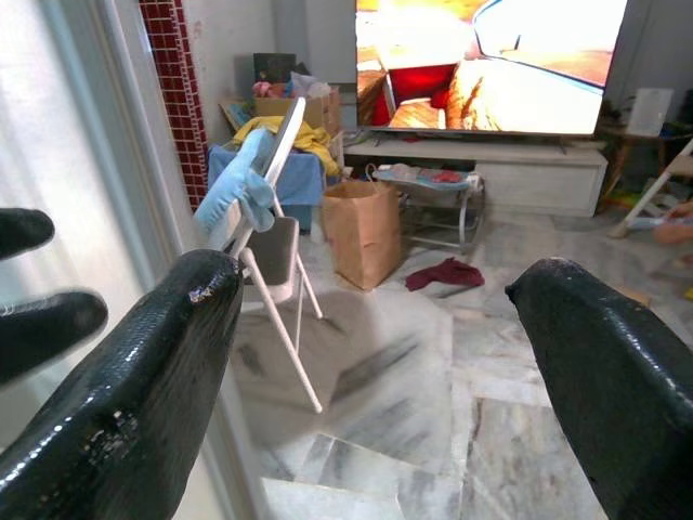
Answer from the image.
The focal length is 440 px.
Please identify which of the point at (378, 479) and the brown paper bag near (363, 232) is nearest the camera.
The point at (378, 479) sits closer.

How far is the folding chair near (276, 249) from me, looking through this camera? Round it.
104 cm.

Which lies at the greater depth: the point at (636, 404) or the point at (507, 460)?
The point at (507, 460), by depth.

The blue cloth near (239, 190) — depth? Round it.
About 80 cm from the camera.

Say whether the point at (418, 428) is located less than 50 cm from the camera that shot this.
No.

